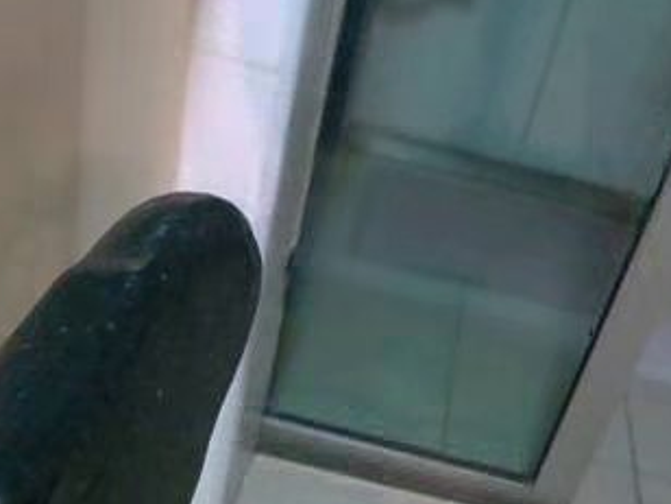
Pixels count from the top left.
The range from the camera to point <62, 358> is 2.7 in.
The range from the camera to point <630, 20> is 33.0 in.
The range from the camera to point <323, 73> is 32.3 in.
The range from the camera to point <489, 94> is 35.9 in.
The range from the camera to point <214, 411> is 3.8 in.
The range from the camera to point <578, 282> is 39.4 in.
